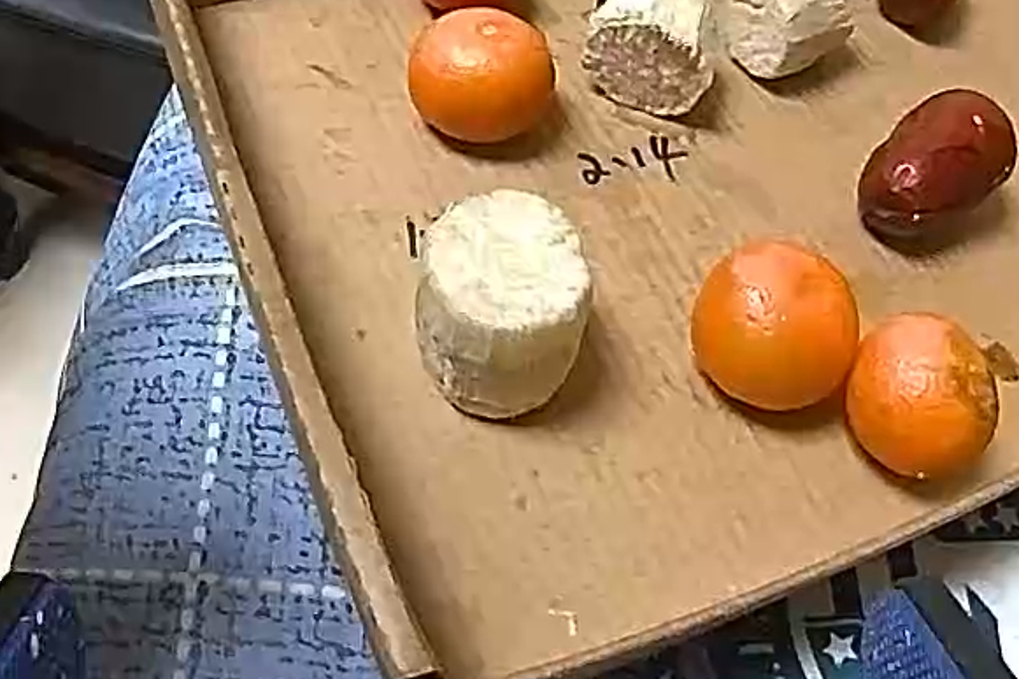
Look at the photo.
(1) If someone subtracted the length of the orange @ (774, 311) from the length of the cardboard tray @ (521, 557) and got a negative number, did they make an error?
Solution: yes
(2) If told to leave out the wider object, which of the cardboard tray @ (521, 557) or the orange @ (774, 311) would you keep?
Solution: the orange
